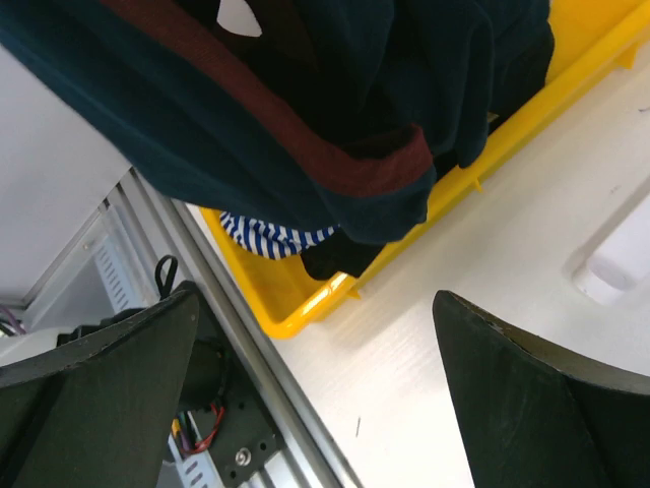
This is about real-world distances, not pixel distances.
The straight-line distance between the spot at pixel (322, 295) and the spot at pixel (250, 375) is 137 mm.
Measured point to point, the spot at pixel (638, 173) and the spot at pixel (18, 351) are 405 mm apart.
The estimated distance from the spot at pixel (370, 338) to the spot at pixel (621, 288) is 172 mm.
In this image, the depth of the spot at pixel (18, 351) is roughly 233 mm.
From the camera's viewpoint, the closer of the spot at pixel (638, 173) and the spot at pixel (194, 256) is the spot at pixel (638, 173).
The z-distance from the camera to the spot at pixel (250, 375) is 365 mm.
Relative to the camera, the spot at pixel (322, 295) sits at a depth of 281 mm.
